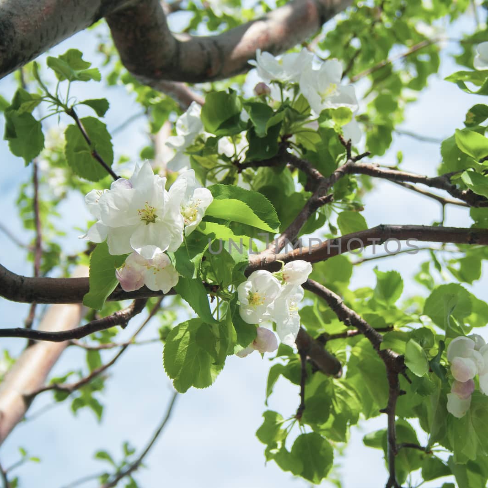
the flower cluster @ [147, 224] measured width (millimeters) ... 88
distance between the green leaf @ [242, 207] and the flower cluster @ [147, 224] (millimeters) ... 68
